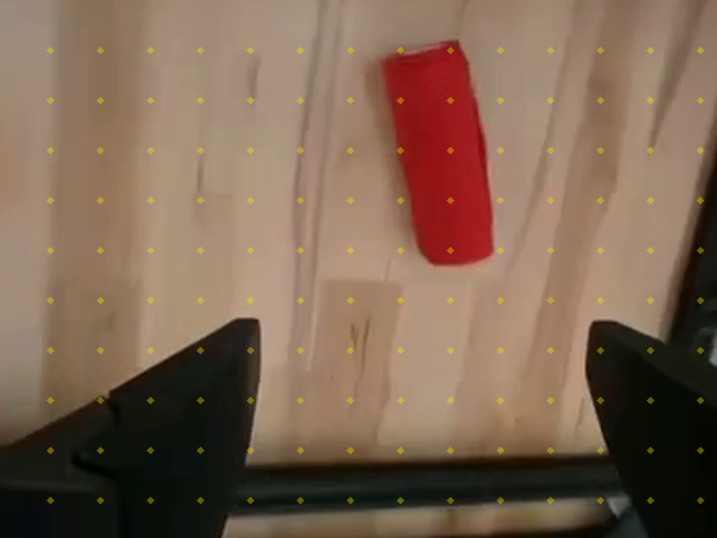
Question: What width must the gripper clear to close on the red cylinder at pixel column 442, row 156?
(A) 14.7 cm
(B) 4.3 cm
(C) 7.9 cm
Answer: (B)

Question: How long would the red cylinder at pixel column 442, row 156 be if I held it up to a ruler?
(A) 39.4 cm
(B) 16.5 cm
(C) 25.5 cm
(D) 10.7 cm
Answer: (D)

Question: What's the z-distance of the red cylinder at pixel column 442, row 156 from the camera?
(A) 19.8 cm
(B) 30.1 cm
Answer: (B)

